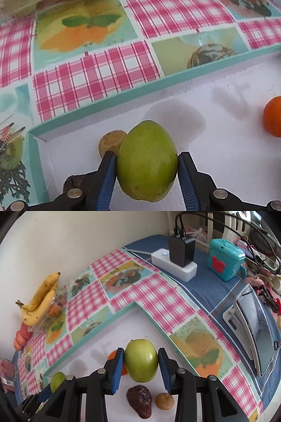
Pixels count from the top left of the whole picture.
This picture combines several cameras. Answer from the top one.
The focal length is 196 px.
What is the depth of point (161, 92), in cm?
16.5
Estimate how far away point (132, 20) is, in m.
0.20
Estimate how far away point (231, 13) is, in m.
0.22
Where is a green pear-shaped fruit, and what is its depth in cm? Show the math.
Pixel: (146, 158)
Edge pixels: (117, 162), (177, 159)
Size in pixels = √((177 - 117)² + (162 - 159)²) = 60 px
Physical size ≈ 3.5 cm
Distance from the camera = focal length × physical size / size in pixels = 196 × 3.5 / 60 = 11.4 cm
